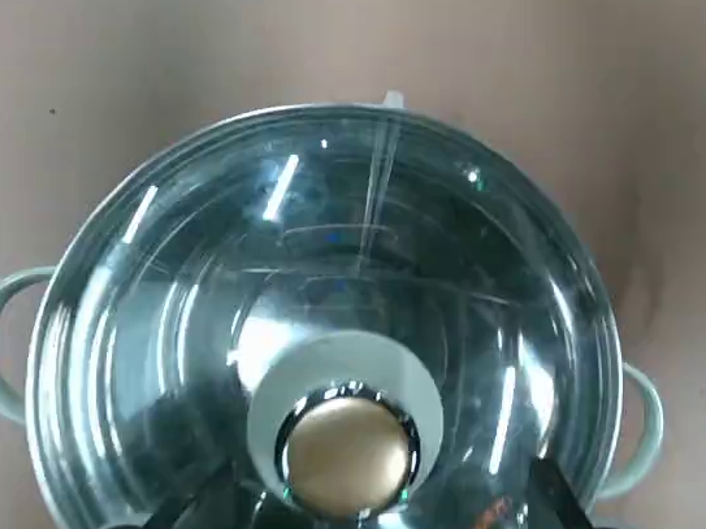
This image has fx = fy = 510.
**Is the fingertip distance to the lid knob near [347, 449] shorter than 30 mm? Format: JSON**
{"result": true}

